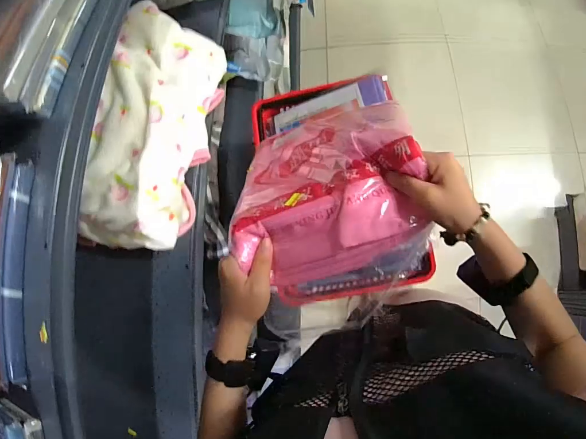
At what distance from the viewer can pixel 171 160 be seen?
1.842ft

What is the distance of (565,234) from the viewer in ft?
3.542

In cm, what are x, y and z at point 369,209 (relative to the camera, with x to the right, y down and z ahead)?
(7.5, -0.9, 34.4)

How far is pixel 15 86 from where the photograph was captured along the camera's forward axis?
0.862ft

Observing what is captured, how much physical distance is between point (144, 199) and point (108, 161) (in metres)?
0.090

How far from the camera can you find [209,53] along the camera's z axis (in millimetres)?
599

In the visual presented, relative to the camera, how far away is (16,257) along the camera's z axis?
29.2cm

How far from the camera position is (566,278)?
1.048 m

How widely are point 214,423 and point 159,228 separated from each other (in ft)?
1.049

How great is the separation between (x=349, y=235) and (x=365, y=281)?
0.381 meters

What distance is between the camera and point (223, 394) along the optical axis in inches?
14.51

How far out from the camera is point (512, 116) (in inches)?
49.63

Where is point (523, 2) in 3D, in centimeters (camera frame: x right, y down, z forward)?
(118.9, -109.0, 127.2)

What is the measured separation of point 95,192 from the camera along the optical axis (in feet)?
1.721

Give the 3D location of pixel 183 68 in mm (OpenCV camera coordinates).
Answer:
(-201, -266, 571)
